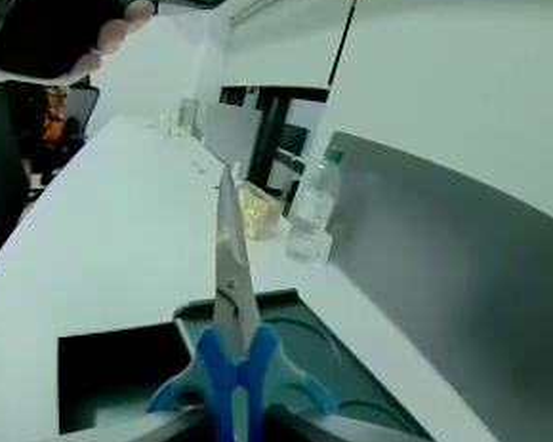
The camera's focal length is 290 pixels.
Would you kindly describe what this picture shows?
A pair of scissors with blue handles is held upright above a dark tray on a long white table, with a clear green-capped bottle and a yellowish package near a grey panel, and part of a hand at the upper left.
How far is the scissors located at (216,368) from where the picture was taken?
9.5cm
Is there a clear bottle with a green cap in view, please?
Yes, there is.
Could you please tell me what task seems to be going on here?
Handling a pair of scissors
State how much farther from the camera the surface at (44,341) is than the surface at (98,60).
9.8cm
